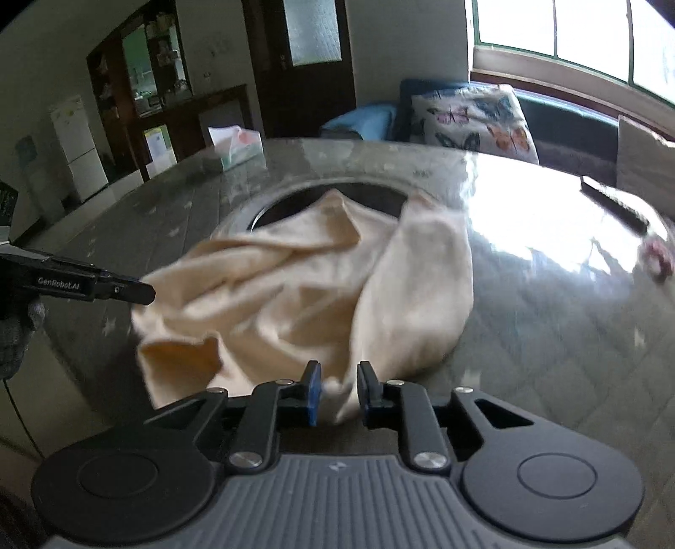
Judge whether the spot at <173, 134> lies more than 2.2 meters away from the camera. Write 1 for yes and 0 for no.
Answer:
1
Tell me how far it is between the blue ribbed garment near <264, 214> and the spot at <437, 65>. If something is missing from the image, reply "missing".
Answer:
missing
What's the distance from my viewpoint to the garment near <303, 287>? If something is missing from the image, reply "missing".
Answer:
0.281 meters
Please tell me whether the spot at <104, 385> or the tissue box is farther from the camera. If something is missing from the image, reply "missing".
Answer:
the tissue box
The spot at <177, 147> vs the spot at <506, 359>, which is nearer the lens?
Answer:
the spot at <506, 359>
